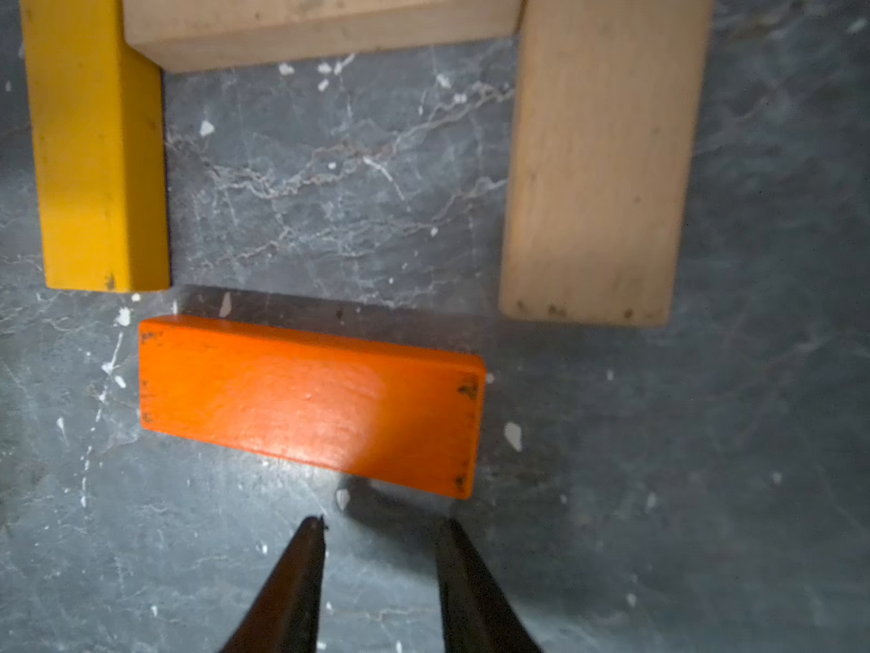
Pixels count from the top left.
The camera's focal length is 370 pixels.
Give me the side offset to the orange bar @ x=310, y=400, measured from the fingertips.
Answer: left by 1.8 centimeters
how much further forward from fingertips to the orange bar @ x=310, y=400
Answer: 0.7 centimeters
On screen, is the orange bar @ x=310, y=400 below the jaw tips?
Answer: no
